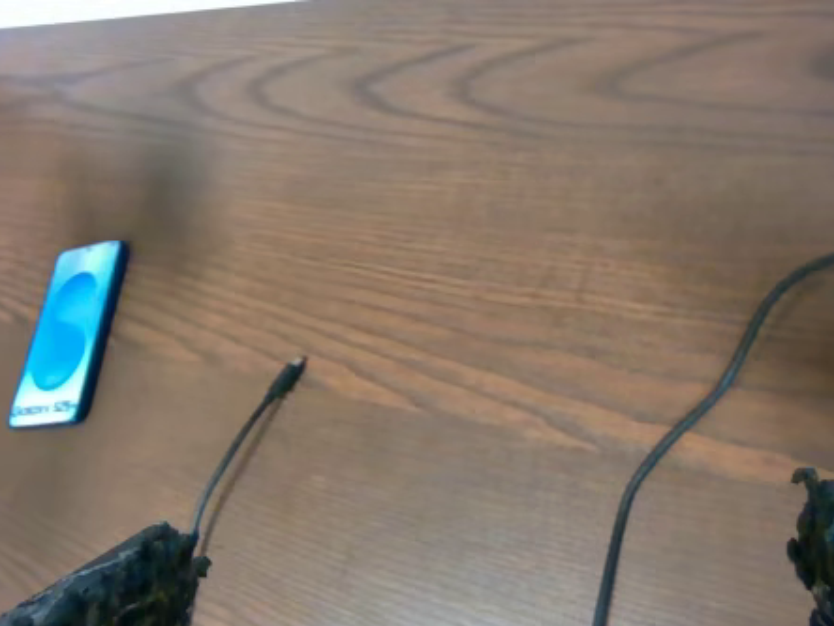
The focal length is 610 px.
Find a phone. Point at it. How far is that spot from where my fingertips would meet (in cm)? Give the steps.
Where the fingertips would meet: pixel (468, 559), depth ≈ 9.5 cm
Phone: pixel (55, 388), depth ≈ 45.9 cm
Ahead = object depth − fingertip depth = 45.9 − 9.5 = 36.4 cm
Right of the fingertips ≈ -31.4 cm
Down from the fingertips ≈ 0.5 cm
Total distance = √(ahead² + right² + down²) = √(36.4² + (-31.4)² + 0.5²) = 48.1 cm
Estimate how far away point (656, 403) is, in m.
0.320
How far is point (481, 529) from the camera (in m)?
0.326
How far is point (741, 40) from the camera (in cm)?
38.6
